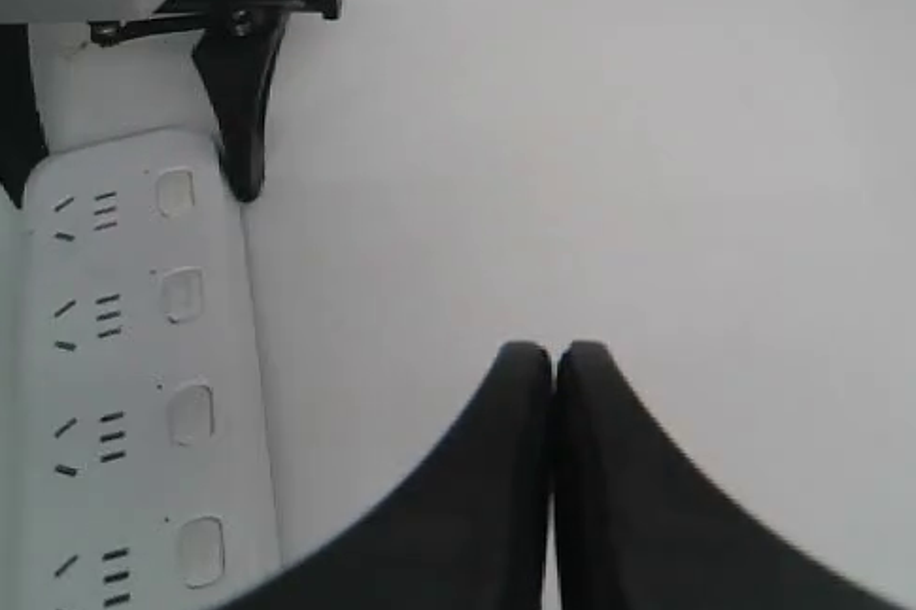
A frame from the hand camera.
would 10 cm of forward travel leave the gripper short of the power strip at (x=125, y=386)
Yes.

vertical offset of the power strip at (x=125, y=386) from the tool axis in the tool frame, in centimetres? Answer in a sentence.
The up/down move of the end effector in its own frame that lines it up with the power strip at (x=125, y=386) is 8.7 cm down.

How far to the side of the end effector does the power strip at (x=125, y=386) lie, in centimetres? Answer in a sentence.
The side offset from the fingertips to the power strip at (x=125, y=386) works out to 13.2 cm left.

